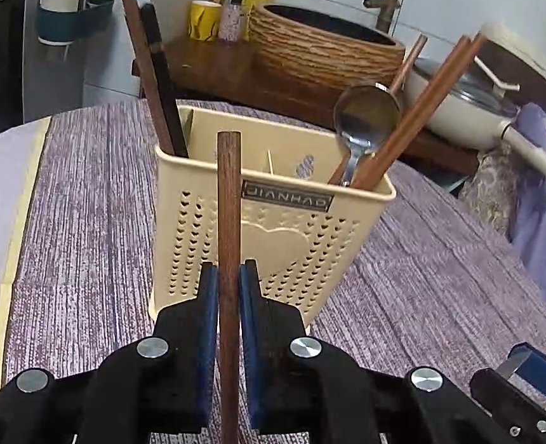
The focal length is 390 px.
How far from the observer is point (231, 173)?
0.134 meters

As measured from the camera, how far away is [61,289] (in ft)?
0.917

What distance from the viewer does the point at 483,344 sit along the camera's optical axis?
35.2cm

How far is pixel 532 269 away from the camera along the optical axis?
707mm

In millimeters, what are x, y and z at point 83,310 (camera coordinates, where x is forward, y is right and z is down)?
(275, -146, 74)

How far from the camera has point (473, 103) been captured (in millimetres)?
686

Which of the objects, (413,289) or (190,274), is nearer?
(190,274)

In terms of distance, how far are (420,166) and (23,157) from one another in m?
0.756

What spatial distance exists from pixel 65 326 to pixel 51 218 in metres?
0.128

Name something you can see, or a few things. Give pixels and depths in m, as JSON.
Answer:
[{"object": "chopstick", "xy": [229, 230], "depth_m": 0.135}]

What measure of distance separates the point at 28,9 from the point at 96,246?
541 mm

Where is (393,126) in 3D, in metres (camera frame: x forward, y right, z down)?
(0.240, 0.079, -0.060)

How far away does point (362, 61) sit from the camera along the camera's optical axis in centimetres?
72.9

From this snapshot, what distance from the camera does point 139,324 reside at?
0.284 m

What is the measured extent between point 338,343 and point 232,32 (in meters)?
0.921

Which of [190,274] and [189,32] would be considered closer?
[190,274]

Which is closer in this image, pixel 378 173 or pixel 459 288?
pixel 378 173

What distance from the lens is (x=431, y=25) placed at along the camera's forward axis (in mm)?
1000
